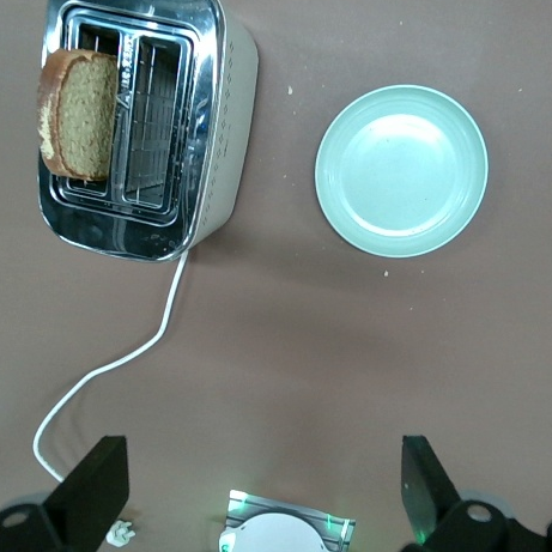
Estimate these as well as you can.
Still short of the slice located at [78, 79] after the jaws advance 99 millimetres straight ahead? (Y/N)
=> Y
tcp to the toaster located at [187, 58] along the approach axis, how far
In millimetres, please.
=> Estimated 231 millimetres.
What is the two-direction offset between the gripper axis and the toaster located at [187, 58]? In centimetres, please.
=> You'd move 7.9 centimetres to the left and 21.5 centimetres up.
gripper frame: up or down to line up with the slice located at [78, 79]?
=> In the end effector's frame, the vertical direction toward the slice located at [78, 79] is up.
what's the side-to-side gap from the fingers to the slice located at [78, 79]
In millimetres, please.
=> About 162 millimetres to the left.
